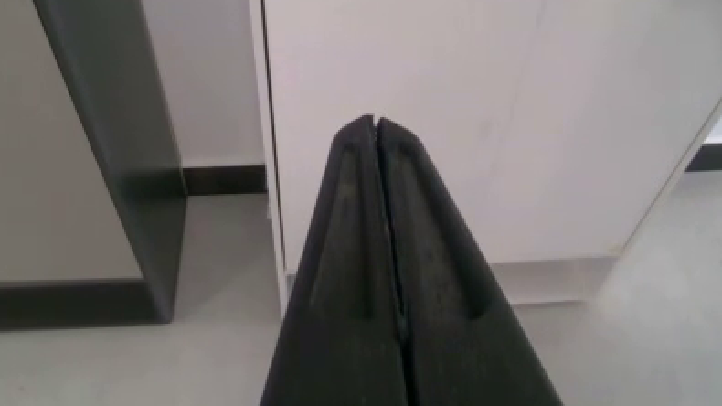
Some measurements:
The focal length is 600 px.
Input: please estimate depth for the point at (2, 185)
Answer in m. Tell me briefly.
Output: From the lens, the point at (2, 185) is about 0.64 m away.
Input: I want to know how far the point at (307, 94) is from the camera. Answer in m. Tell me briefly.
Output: The point at (307, 94) has a depth from the camera of 0.58 m.
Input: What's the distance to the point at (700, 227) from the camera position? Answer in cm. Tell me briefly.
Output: The z-distance from the camera to the point at (700, 227) is 109 cm.
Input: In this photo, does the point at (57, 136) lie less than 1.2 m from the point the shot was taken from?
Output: yes
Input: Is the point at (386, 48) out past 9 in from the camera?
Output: yes
